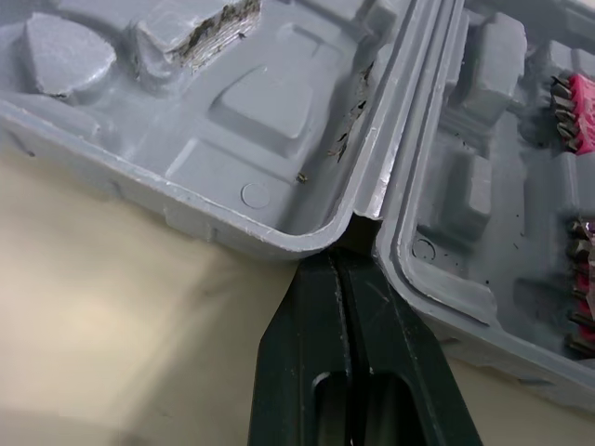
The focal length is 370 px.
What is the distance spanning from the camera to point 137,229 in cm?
9.1

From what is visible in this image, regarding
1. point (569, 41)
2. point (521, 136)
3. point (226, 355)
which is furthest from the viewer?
point (569, 41)

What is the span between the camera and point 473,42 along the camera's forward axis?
0.151 meters

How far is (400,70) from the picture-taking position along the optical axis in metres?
0.114

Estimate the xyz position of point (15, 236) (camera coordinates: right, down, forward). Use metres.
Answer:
(-0.066, 0.003, 0.083)

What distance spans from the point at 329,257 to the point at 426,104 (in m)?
0.059

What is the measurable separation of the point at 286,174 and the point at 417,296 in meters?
0.049

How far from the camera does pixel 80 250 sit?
0.086 metres

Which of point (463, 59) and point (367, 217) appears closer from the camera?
point (367, 217)

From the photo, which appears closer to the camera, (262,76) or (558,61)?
(262,76)

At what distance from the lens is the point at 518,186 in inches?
4.99

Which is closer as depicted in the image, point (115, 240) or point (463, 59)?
point (115, 240)

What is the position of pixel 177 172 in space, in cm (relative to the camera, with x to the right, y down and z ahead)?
(-3.2, -1.3, 9.5)

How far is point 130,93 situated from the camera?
101 mm

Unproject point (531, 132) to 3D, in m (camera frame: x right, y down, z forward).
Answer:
(0.090, -0.035, 0.140)

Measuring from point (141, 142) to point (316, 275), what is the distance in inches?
2.36

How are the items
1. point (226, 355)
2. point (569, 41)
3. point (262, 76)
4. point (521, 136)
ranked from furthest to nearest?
point (569, 41) > point (521, 136) > point (262, 76) > point (226, 355)

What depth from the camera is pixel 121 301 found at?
83 millimetres

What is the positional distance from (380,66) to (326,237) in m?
0.068

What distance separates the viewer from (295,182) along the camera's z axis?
0.102 meters

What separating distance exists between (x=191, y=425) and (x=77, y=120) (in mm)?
70

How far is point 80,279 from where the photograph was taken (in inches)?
3.28

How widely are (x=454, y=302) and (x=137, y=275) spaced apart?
0.072 m
